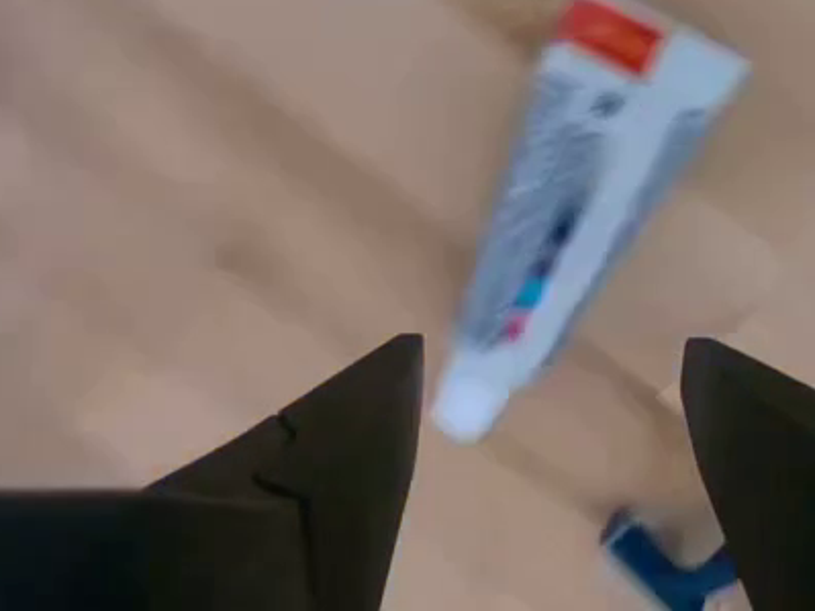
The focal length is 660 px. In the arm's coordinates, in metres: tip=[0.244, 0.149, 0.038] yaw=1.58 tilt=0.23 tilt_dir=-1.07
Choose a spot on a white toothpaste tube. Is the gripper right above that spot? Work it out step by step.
White toothpaste tube: pixel (638, 80)
Spot straight below the gripper: (587, 260)
Error right in the image ≈ 0.007 m
Error up in the image ≈ 0.037 m
Image right, in the arm's axes = (cos(yaw), sin(yaw)) = (cos(1.58), sin(1.58)) = (-0.009, 1.000)
Image up, in the arm's axes = (-sin(yaw), cos(yaw)) = (-1.000, -0.009)
Move = error right · image right + error up · image up = 0.007 · (-0.009, 1.000) + 0.037 · (-1.000, -0.009) = (-0.037, 0.007) m
Target = tip + move = (0.244, 0.149) + (-0.037, 0.007) = (0.207, 0.156) m
Distance to move = √((-0.037)² + 0.007²) = 0.038 m
Lined up (within 0.02 m)? 0.038 ≥ 0.02, so no
